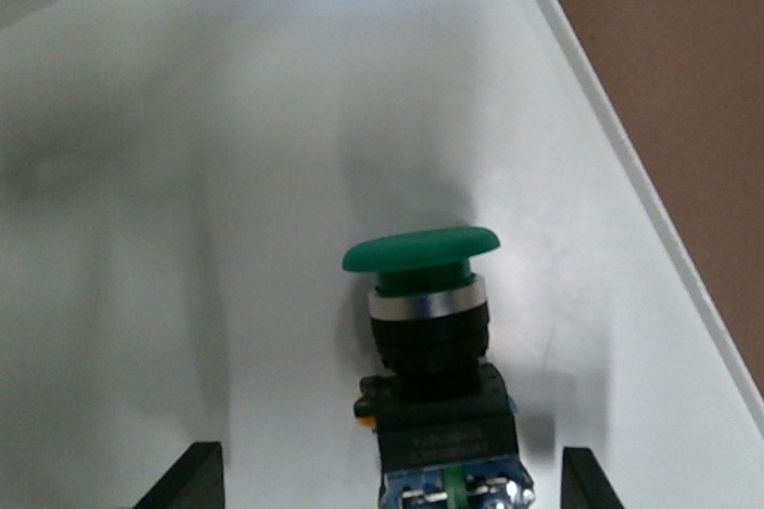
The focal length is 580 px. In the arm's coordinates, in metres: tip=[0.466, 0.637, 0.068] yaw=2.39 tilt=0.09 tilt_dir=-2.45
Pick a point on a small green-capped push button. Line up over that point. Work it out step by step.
Small green-capped push button: at (420, 262)
Where the gripper would land: (397, 460)
Offset right in the image: about 0.008 m
Offset up in the image: about 0.058 m
Image right, in the arm's axes = (cos(yaw), sin(yaw)) = (cos(2.39), sin(2.39)) = (-0.731, 0.683)
Image up, in the arm's axes = (-sin(yaw), cos(yaw)) = (-0.683, -0.731)
Move = offset right * image right + offset up * image up = 0.008 * (-0.731, 0.683) + 0.058 * (-0.683, -0.731) = (-0.045, -0.037) m
Target = tip + move = (0.466, 0.637) + (-0.045, -0.037) = (0.421, 0.600) m
Length of the move = sqrt((-0.045)^2 + (-0.037)^2) = 0.058 m
Already lined up (within 0.02 m)? 0.058 >= 0.02, so no
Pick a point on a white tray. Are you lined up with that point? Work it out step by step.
White tray: at (331, 70)
Where the gripper would land: (397, 460)
Offset right in the image: about -0.017 m
Offset up in the image: about 0.112 m
Image right, in the arm's axes = (cos(yaw), sin(yaw)) = (cos(2.39), sin(2.39)) = (-0.731, 0.683)
Image up, in the arm's axes = (-sin(yaw), cos(yaw)) = (-0.683, -0.731)
Move = offset right * image right + offset up * image up = -0.017 * (-0.731, 0.683) + 0.112 * (-0.683, -0.731) = (-0.064, -0.093) m
Target = tip + move = (0.466, 0.637) + (-0.064, -0.093) = (0.402, 0.544) m
Length of the move = sqrt((-0.064)^2 + (-0.093)^2) = 0.113 m
Lined up (within 0.02 m)? 0.113 >= 0.02, so no
